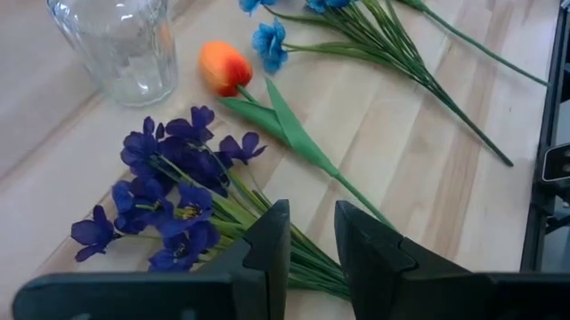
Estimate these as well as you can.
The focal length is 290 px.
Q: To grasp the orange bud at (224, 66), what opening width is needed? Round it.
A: Approx. 4cm.
